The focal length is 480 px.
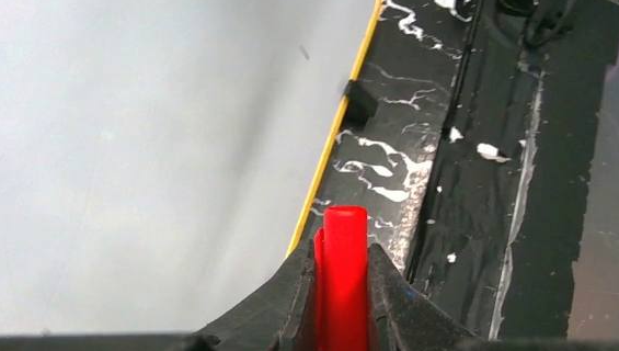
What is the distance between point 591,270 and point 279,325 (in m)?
0.336

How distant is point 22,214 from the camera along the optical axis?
7.04 inches

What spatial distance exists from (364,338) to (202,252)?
0.489 ft

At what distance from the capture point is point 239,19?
0.821ft

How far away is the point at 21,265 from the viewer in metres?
0.180

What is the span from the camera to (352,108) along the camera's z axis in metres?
0.344

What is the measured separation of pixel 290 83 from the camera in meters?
0.288

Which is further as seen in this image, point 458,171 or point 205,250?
point 458,171

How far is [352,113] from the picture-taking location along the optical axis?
1.155 ft

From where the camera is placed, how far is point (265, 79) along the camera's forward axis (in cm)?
27.0

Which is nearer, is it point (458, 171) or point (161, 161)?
point (161, 161)

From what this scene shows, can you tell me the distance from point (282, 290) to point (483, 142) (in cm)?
30.3

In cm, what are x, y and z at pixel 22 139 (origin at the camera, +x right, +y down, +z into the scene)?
(-10.2, -1.3, 17.7)

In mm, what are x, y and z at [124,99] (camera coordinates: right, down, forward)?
(-77, -32, 205)

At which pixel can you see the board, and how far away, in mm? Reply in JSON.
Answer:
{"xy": [112, 89], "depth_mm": 200}

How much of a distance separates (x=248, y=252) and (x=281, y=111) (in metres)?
0.084

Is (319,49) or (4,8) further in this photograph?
(319,49)

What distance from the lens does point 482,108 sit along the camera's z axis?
371 millimetres
